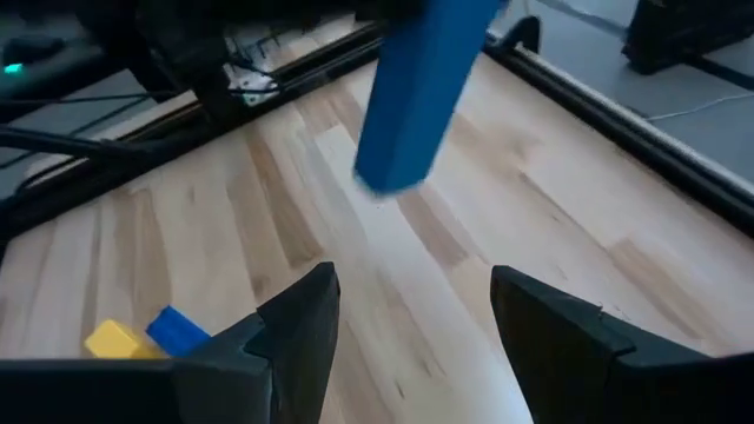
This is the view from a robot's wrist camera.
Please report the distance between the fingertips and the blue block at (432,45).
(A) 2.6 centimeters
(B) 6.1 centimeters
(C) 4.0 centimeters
B
